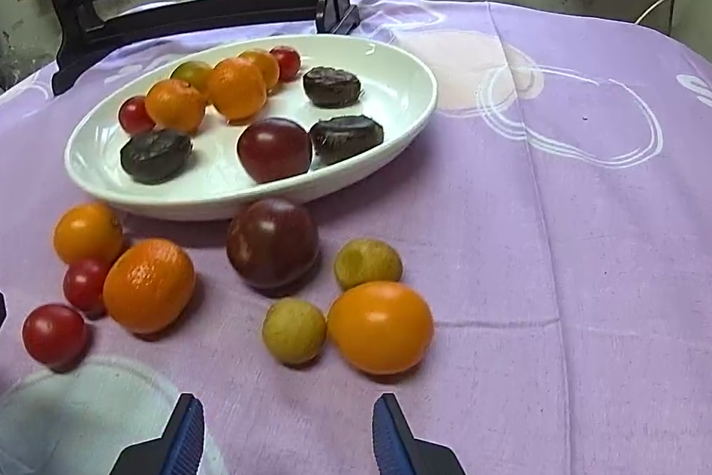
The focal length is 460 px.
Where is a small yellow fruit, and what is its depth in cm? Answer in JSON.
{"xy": [293, 328], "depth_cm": 17.4}
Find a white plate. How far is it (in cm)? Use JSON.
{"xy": [384, 83], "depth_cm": 31.8}
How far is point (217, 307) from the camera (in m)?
0.21
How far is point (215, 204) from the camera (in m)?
0.21
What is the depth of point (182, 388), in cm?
18.4
